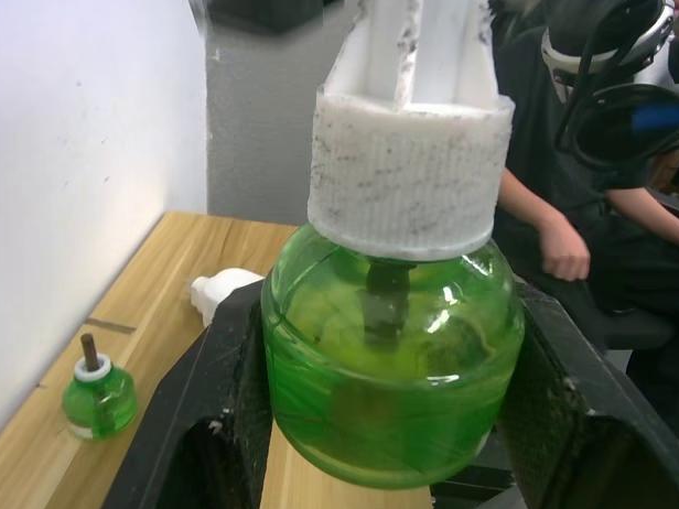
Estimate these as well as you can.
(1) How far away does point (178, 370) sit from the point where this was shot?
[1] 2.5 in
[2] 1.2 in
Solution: 1
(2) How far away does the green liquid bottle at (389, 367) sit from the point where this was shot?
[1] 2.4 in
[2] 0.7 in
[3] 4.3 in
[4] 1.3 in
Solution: 1
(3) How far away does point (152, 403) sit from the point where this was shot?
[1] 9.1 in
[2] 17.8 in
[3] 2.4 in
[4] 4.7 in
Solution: 3
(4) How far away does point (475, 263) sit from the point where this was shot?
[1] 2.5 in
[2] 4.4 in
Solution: 1
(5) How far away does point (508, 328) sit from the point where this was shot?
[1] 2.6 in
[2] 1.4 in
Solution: 1
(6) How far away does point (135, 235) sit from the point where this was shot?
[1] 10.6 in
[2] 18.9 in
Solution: 2
